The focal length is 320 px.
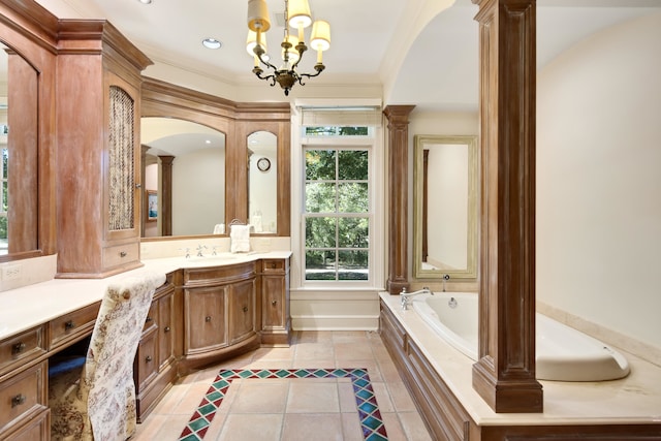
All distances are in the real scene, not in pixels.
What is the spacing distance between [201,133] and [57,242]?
1.75 m

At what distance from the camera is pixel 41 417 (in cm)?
132

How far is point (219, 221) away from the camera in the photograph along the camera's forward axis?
3.52 meters

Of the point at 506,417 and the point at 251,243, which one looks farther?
the point at 251,243

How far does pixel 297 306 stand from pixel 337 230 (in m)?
0.98

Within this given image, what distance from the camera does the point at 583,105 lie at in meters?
2.30

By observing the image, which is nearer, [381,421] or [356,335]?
[381,421]

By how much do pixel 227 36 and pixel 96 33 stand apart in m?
1.05

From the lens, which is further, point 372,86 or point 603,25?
point 372,86

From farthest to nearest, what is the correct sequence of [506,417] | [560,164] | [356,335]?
[356,335] → [560,164] → [506,417]

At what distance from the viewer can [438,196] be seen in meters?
3.60

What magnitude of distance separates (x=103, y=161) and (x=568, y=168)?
3357mm

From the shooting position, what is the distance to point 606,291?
2.13 metres

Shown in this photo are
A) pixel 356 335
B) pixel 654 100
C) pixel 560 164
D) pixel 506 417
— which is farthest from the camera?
pixel 356 335

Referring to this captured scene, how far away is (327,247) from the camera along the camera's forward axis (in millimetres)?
3766

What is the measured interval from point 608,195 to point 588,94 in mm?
740

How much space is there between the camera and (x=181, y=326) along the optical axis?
2635 millimetres

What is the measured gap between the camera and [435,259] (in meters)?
3.59

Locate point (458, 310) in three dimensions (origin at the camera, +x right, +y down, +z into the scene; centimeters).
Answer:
(127, 89, 319)

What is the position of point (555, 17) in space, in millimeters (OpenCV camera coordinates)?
(1409, -1277, 2010)

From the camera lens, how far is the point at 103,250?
2145 mm

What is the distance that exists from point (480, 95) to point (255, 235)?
109 inches

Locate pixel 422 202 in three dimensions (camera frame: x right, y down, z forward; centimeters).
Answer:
(103, -20, 358)
